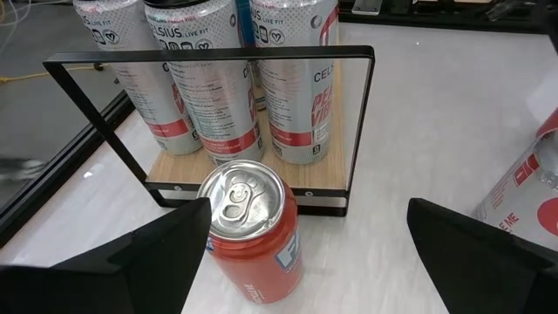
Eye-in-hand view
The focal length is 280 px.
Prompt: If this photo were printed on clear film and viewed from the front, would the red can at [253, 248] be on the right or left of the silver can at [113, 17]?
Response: right

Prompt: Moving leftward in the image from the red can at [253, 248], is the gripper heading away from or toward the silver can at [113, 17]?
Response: toward

